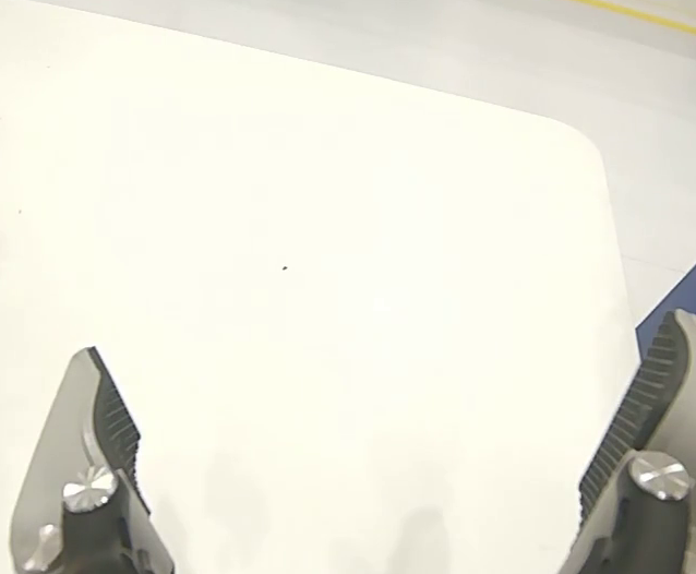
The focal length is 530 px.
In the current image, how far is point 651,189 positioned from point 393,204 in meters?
1.74

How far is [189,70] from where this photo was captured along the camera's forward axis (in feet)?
1.48

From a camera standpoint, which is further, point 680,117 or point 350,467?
point 680,117

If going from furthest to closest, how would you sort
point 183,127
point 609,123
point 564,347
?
point 609,123 → point 183,127 → point 564,347

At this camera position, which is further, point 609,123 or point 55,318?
point 609,123

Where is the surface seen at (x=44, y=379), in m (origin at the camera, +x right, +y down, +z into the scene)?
(-0.152, 0.046, 0.256)

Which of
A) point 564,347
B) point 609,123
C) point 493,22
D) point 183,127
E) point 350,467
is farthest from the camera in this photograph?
point 493,22

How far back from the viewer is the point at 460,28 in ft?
7.90

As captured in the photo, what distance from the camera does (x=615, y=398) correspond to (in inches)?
11.75

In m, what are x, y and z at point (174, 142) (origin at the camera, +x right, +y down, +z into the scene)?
(-0.126, -0.107, 0.387)

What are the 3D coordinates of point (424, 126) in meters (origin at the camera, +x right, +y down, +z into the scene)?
(0.067, -0.136, 0.449)

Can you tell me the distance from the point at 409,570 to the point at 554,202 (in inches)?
11.72

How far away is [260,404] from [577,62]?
8.392ft

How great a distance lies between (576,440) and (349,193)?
8.59 inches

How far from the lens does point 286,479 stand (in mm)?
242

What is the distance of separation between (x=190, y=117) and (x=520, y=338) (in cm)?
29.4

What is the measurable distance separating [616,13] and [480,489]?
10.733ft

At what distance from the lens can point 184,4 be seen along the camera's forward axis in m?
2.22

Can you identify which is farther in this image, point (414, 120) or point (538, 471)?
point (414, 120)

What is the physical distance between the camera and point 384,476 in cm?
25.0

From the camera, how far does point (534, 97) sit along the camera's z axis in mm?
2076

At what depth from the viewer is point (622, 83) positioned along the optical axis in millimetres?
2276

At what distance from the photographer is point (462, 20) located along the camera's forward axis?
2.47 meters
